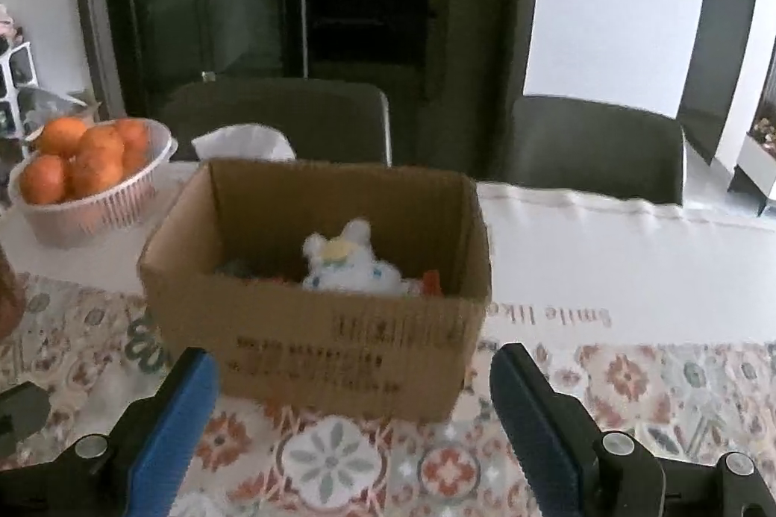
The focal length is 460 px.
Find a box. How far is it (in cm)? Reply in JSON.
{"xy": [351, 354], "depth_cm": 30.3}
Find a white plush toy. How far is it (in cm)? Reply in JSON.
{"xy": [342, 263], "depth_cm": 37.2}
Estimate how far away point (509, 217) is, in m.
0.589
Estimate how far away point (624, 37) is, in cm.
117.9
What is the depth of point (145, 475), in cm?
7.2
